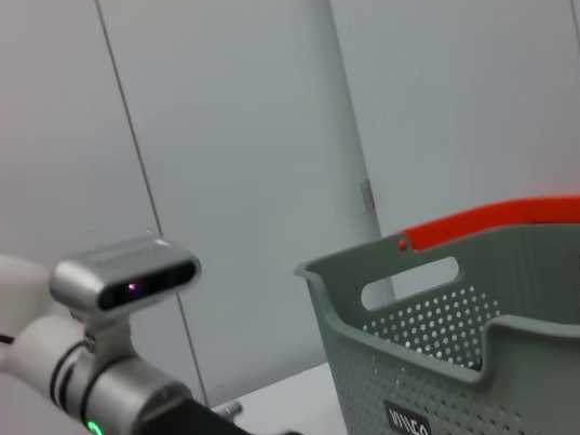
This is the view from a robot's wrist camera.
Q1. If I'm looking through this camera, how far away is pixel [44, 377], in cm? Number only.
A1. 46.4

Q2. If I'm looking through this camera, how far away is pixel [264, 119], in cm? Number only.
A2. 88.3

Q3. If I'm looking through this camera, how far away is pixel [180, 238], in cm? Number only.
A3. 85.7

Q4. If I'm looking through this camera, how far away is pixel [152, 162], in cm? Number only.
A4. 83.8

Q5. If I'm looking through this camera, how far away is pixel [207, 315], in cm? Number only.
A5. 87.5

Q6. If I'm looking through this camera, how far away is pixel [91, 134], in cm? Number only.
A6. 80.9

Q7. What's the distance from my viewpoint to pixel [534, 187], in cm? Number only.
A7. 64.3

